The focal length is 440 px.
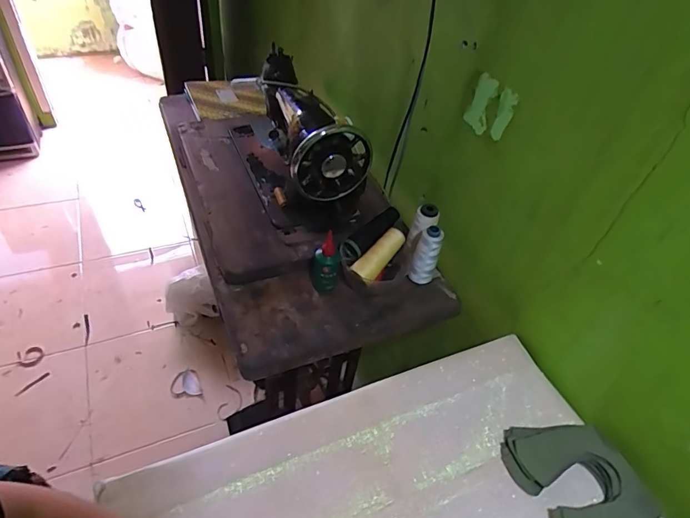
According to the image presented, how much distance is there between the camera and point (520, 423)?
0.615m

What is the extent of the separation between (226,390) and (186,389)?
0.402 feet

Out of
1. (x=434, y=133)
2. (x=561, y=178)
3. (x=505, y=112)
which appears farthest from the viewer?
(x=434, y=133)

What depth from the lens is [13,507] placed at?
30.2 cm

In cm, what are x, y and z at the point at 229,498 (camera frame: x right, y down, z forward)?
(-13.4, 27.8, 51.3)

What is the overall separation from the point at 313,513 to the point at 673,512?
432 millimetres

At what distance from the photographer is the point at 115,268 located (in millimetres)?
1878

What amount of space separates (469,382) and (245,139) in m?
0.735

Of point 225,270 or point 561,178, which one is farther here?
point 225,270

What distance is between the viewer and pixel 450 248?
889 mm

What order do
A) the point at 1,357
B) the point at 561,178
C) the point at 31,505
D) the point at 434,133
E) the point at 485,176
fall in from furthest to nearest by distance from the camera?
the point at 1,357, the point at 434,133, the point at 485,176, the point at 561,178, the point at 31,505

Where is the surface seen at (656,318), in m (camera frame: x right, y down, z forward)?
(0.357, 0.068, 0.508)

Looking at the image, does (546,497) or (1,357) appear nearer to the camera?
(546,497)

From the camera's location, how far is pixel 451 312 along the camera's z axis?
2.512ft

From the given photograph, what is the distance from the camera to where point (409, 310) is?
760 millimetres

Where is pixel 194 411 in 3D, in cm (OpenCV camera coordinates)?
(-46.8, 47.5, 137.8)

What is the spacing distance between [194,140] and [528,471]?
3.005 feet

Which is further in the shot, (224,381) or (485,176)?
(224,381)

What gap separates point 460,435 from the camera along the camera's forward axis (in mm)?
597

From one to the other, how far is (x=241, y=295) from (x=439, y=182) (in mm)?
430

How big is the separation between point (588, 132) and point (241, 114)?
83.4 cm

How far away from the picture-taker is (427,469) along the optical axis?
22.27 inches

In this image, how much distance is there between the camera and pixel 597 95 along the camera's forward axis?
525 mm
